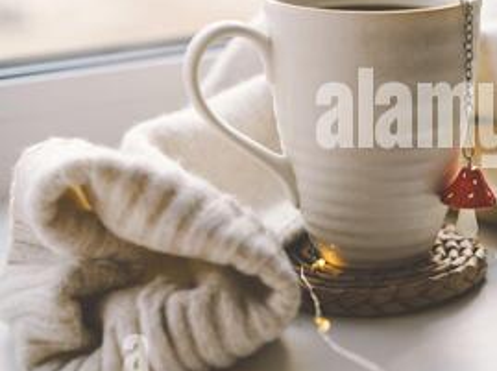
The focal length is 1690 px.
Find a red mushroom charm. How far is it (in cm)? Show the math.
Position in the image: (468, 198)
Opposite edges: (466, 235), (470, 157)
Apparent size = sqrt((470 - 466)^2 + (235 - 157)^2) = 78 px
True size: about 3.3 cm
Distance = focal length * true size / apparent size = 1690 * 3.3 / 78 = 71.5 cm
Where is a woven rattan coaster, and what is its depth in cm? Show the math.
Position in the image: (394, 283)
Opposite edges: (303, 292), (486, 268)
Apparent size = sqrt((486 - 303)^2 + (292 - 268)^2) = 185 px
True size: about 7.6 cm
Distance = focal length * true size / apparent size = 1690 * 7.6 / 185 = 69.4 cm
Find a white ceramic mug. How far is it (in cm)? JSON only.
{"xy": [329, 52], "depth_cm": 67.0}
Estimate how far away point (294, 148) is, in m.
0.697
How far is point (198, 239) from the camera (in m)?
0.627
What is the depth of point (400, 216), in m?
0.698
